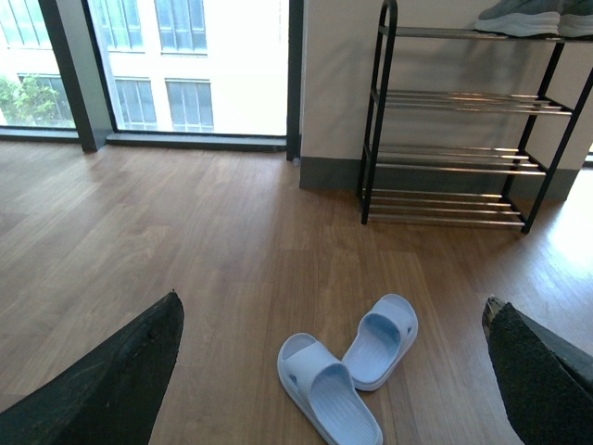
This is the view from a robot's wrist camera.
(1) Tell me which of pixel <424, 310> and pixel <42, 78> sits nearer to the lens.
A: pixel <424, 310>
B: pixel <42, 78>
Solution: A
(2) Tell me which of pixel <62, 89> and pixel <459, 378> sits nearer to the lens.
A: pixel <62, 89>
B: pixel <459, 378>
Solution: B
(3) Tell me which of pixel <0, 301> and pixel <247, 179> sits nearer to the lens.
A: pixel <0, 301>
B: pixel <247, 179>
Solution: A
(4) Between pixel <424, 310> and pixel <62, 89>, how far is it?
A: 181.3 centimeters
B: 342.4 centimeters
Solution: A
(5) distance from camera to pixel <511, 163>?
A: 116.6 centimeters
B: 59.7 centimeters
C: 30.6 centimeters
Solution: A
